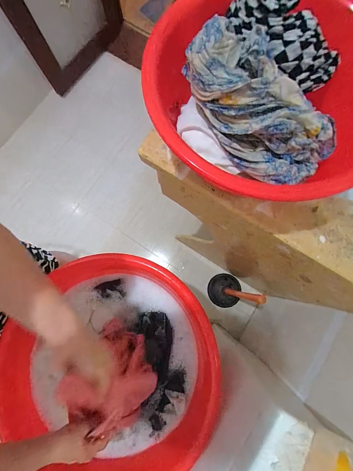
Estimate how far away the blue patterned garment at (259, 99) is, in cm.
27.7
